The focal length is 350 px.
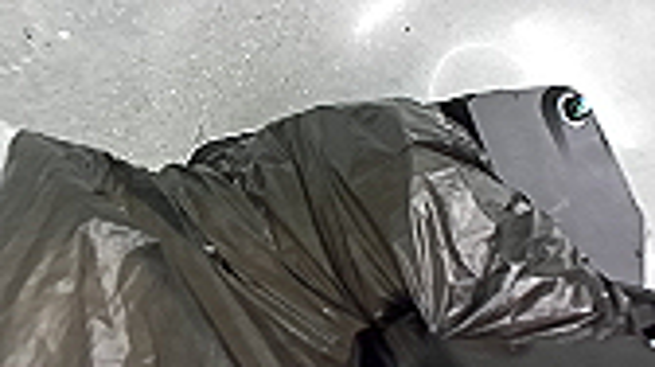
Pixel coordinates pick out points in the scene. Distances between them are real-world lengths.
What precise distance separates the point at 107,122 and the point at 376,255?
0.744m

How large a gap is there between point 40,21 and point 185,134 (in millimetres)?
333

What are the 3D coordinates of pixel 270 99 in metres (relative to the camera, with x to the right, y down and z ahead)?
(-0.124, -0.185, 0.776)

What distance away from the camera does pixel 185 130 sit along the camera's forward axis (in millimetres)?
726

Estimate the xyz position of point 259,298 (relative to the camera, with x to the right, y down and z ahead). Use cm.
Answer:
(-2.5, 4.3, 13.1)

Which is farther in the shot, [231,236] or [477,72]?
[477,72]

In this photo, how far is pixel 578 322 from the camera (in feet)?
0.435

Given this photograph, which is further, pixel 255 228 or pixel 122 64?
pixel 122 64

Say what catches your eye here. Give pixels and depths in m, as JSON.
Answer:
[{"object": "bag", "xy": [282, 197], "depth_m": 0.155}]

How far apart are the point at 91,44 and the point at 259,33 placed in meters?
0.337

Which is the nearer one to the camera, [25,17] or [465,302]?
[465,302]

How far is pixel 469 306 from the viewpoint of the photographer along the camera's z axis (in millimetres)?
122

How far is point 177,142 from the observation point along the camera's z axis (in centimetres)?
71.7

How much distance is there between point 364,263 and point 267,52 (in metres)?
0.759

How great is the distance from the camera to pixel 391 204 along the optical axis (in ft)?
0.421

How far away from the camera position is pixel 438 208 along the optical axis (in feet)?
0.421

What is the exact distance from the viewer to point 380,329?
125mm

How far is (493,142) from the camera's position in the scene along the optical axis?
54.7 cm
